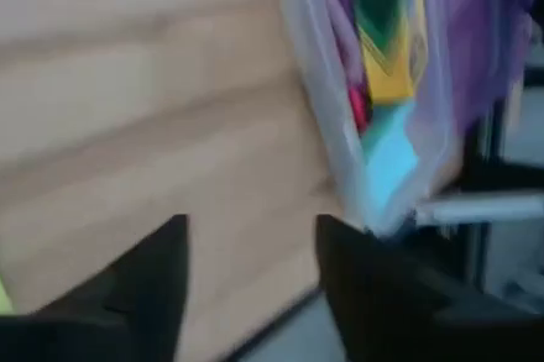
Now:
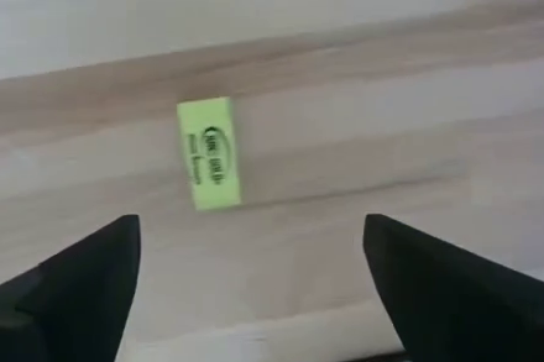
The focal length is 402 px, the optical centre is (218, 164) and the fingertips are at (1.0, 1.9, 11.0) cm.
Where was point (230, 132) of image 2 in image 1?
out of view
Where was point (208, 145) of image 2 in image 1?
out of view
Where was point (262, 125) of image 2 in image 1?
[12, 232]
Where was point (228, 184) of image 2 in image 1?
out of view
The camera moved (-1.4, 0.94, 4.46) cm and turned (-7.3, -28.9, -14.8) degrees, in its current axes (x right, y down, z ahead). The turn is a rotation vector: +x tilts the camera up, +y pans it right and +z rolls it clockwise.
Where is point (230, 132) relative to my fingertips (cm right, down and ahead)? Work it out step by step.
In image 1: out of view, so can't triangulate
Depth by eye ~ 15.5 cm
Right of the camera = (x - centre x) * depth / focal length = (230 - 218) * 15.5 / 402 = 0.5 cm
Down from the camera = (y - centre y) * depth / focal length = (132 - 164) * 15.5 / 402 = -1.2 cm
Offset = (right, down, depth) - fingertips = (0.5, -1.2, 15.5) - (1.0, 1.9, 11.0) = (-0.5, -3.1, 4.5) cm
Between the fingers? no
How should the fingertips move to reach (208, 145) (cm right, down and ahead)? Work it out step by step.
In image 1: out of view, so can't triangulate
Depth by eye ~ 15.6 cm
Right of the camera = (x - centre x) * depth / focal length = (208 - 218) * 15.6 / 402 = -0.4 cm
Down from the camera = (y - centre y) * depth / focal length = (145 - 164) * 15.6 / 402 = -0.7 cm
Offset = (right, down, depth) - fingertips = (-0.4, -0.7, 15.6) - (1.0, 1.9, 11.0) = (-1.4, -2.6, 4.6) cm
Between the fingers? no
